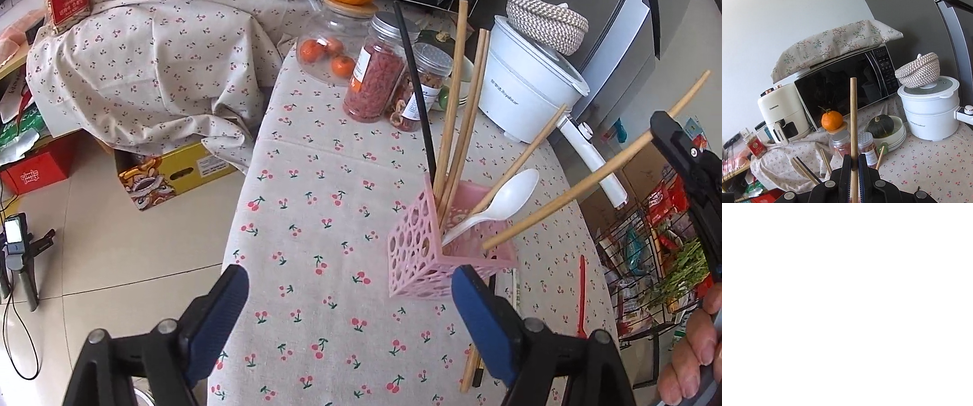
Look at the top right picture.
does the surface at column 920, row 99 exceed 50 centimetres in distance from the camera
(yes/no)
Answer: No
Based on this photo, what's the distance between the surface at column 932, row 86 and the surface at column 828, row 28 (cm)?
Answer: 76.0
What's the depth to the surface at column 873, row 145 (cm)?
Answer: 37.7
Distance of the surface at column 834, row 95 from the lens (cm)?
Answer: 57.8
